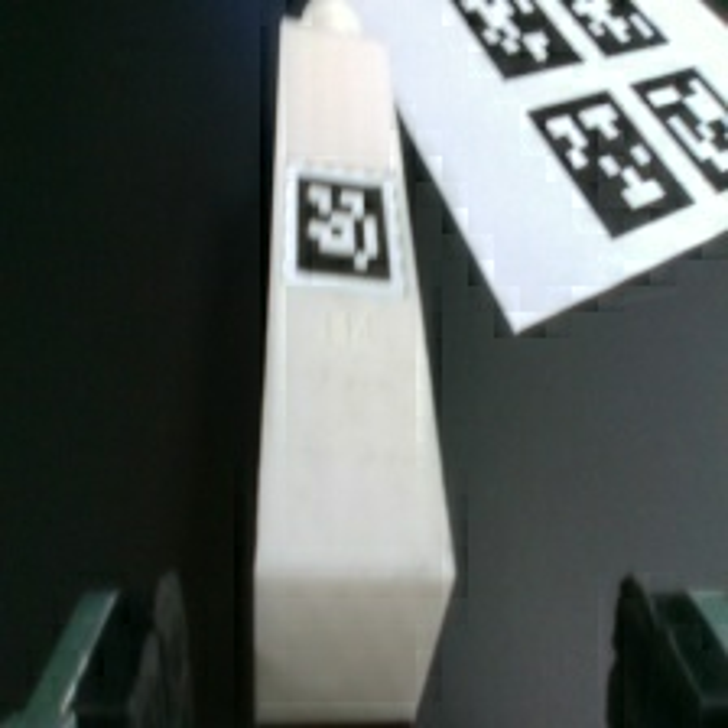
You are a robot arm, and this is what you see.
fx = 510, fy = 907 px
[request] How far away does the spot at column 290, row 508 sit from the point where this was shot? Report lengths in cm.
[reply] 7.9
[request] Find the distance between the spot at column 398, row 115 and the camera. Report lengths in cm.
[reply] 19.3
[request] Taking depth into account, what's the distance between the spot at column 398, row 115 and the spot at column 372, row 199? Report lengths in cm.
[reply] 8.3
